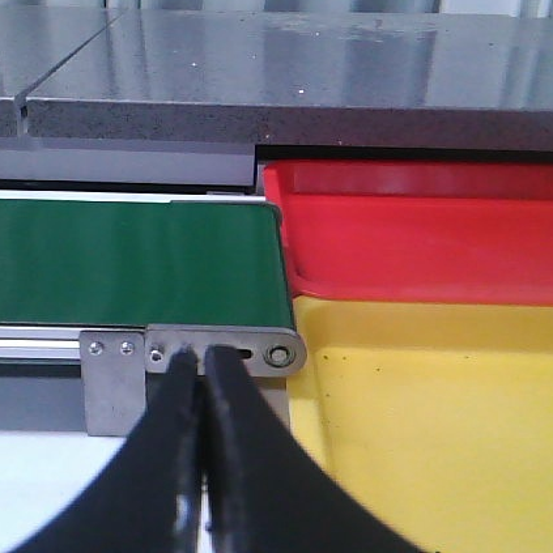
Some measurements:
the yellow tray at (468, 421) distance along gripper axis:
0.20 m.
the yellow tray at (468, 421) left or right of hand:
Right.
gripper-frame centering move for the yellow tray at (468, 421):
Right by 0.14 m, down by 0.16 m.
